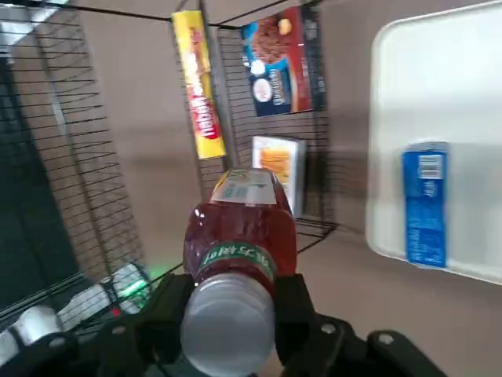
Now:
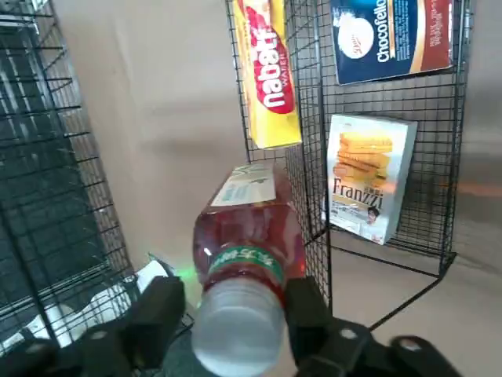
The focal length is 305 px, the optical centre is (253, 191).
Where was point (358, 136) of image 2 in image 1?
[271, 149]
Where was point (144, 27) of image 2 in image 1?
[118, 67]
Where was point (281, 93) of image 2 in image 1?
[211, 128]
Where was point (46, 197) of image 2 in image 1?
[19, 213]
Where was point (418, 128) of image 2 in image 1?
[305, 143]
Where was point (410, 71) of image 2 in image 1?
[291, 111]
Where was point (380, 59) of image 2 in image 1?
[275, 103]
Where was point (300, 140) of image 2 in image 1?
[225, 154]
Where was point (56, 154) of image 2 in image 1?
[29, 172]
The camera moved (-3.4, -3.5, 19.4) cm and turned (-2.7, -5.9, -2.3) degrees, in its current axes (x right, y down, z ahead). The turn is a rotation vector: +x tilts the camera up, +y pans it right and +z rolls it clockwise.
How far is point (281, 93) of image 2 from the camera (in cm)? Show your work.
Match in image 1: (211, 128)
Lens distortion: small
Without the rotation = (211, 128) rotated by (2.7, 5.9, 2.3) degrees = (245, 112)
Shift in x = 245 - 281 = -36 px
Pixels from centre = 245 - 253 = -8 px
Depth = (focal length · move right - pixels from centre · move ahead) / shift = (305 · (-3.4) - (-8) · 19.4) / (-36) = (-1037 - (-155.2)) / (-36) = -881.8 / (-36) = 24.5 cm
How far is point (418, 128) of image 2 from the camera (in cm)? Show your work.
Match in image 1: (305, 143)
Lens distortion: small
Without the rotation = (305, 143) rotated by (2.7, 5.9, 2.3) degrees = (341, 130)
Shift in x = 341 - 418 = -77 px
Pixels from centre = 341 - 253 = 88 px
Depth = (focal length · move right - pixels from centre · move ahead) / shift = (305 · (-3.4) - 88 · 19.4) / (-77) = (-1037 - 1707.2) / (-77) = -2744.2 / (-77) = 35.6 cm
